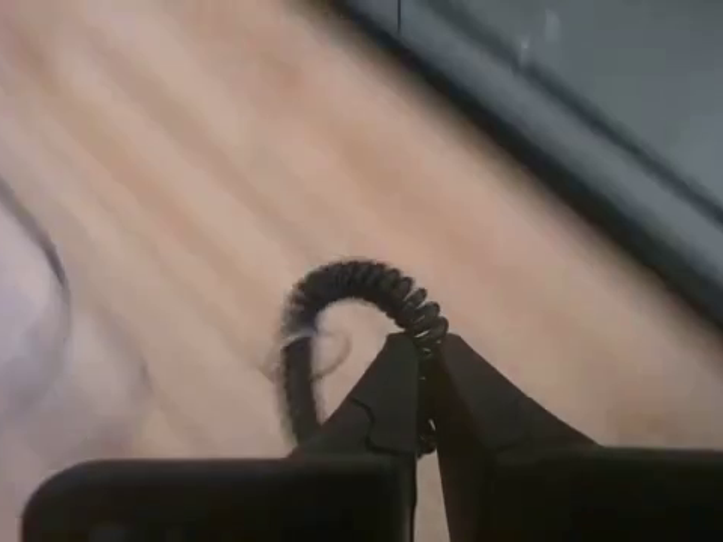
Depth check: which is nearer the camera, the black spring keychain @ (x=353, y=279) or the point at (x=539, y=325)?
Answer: black spring keychain @ (x=353, y=279)
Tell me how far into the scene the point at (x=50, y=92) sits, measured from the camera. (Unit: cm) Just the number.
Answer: 30.0
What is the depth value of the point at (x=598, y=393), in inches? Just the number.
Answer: 10.1
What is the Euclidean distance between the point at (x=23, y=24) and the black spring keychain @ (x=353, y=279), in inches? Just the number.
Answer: 13.3
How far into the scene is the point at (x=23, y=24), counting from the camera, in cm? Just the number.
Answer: 32.0
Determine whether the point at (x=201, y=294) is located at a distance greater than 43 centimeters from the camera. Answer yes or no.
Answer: no
